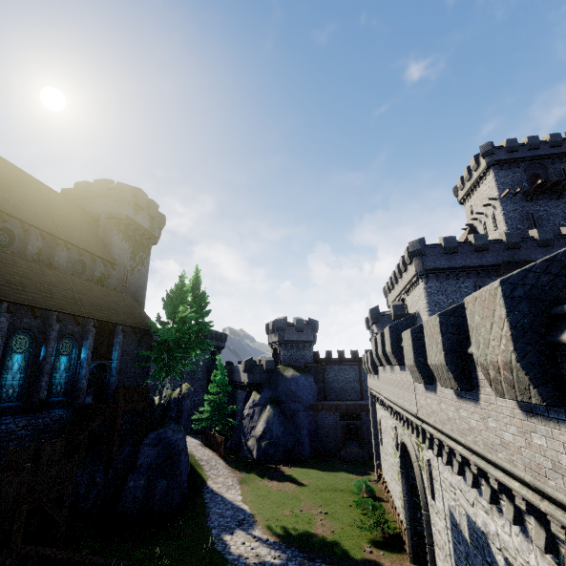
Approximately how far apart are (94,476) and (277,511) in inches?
514

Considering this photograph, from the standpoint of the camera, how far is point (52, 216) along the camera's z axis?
2362cm

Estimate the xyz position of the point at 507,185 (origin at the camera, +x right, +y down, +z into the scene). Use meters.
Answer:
(29.03, -12.56, 39.70)

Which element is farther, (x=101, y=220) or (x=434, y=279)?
(x=434, y=279)

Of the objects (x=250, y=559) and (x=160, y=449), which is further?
(x=160, y=449)

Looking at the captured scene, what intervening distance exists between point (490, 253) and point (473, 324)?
3244cm

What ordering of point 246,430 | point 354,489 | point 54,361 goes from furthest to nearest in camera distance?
1. point 246,430
2. point 354,489
3. point 54,361

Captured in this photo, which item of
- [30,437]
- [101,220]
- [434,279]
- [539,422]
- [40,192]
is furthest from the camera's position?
[434,279]

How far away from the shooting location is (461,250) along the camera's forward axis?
32629 millimetres

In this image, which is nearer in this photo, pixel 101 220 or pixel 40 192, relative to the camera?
pixel 40 192

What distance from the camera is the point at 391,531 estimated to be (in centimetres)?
1858

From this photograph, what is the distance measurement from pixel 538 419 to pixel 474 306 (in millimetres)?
1899

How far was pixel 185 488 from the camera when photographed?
23.9m

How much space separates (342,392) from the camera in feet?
148

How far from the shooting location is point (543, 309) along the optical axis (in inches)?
174

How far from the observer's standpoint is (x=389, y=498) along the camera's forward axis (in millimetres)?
22745

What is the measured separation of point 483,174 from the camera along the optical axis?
1674 inches

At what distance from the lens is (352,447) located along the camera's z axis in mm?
37049

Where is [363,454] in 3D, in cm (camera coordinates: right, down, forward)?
(907, 1946, 3452)

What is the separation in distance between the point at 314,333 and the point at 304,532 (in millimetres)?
27967

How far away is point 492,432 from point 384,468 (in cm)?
2501

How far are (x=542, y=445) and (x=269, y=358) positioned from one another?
40.0 metres

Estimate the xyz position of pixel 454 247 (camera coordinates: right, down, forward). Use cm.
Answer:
(1818, -370, 3241)
